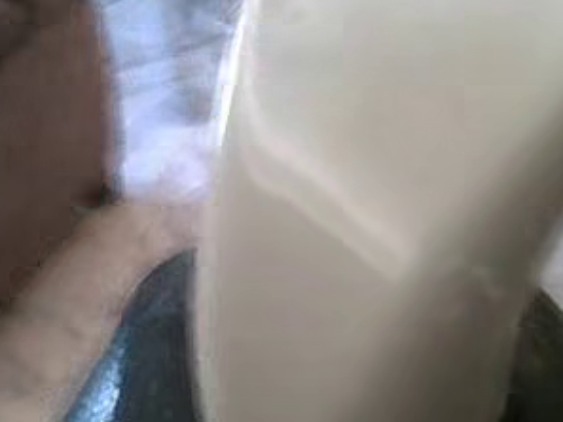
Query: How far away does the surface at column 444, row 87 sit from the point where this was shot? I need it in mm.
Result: 74 millimeters
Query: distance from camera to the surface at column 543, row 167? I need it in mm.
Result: 77 millimeters
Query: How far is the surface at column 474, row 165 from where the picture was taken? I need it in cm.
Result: 7.5 centimeters
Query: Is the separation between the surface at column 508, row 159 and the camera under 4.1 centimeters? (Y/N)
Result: N
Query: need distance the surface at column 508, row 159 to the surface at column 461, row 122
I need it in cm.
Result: 0.6 centimeters
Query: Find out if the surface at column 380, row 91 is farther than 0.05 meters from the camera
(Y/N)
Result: Y
